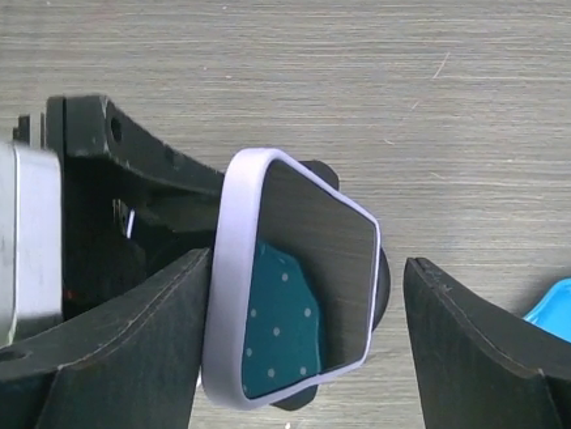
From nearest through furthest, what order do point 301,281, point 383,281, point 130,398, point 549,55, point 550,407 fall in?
point 550,407 < point 130,398 < point 301,281 < point 383,281 < point 549,55

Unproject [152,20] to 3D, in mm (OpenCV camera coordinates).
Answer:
(-113, -166, 439)

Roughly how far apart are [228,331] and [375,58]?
13.33 inches

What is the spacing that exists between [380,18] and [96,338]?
402 mm

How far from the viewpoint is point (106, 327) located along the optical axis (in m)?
0.091

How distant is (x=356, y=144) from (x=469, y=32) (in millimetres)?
138

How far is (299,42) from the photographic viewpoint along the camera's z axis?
426mm

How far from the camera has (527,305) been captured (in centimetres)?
37.7

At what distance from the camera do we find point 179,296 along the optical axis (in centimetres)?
11.7

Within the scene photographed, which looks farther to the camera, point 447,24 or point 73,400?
point 447,24

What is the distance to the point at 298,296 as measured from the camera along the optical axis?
0.598 ft

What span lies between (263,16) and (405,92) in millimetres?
137

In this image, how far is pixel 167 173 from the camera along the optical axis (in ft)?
0.615

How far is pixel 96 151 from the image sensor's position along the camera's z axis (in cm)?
15.5

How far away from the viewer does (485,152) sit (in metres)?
0.399

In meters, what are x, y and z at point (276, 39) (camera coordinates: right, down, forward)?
(-0.007, -0.147, 0.428)

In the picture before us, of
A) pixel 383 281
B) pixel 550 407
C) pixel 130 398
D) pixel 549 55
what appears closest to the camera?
pixel 550 407

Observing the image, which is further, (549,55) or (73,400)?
(549,55)

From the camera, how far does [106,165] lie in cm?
16.3

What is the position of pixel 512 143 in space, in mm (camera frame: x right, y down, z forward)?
(183, -57, 399)

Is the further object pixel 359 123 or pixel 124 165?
pixel 359 123

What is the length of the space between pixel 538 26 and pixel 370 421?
347 millimetres

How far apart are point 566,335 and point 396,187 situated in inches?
6.51
